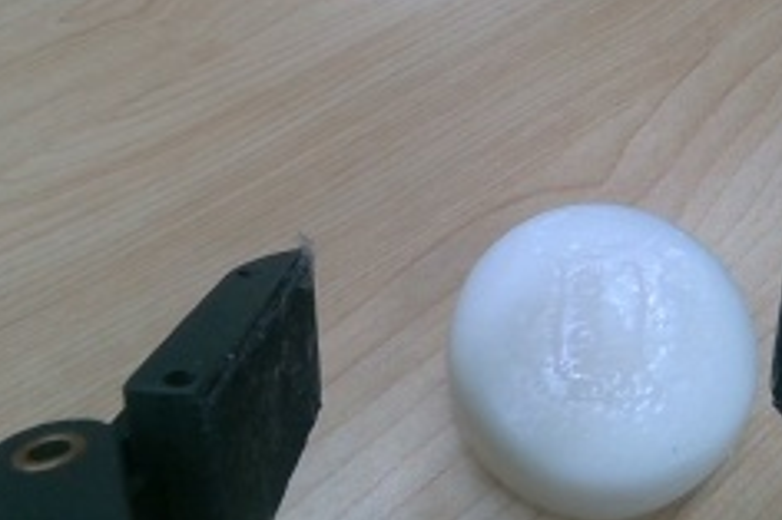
The breadth of the white soap bar at [601, 326] is about 60mm.
The white soap bar at [601, 326] is at a depth of 144mm.
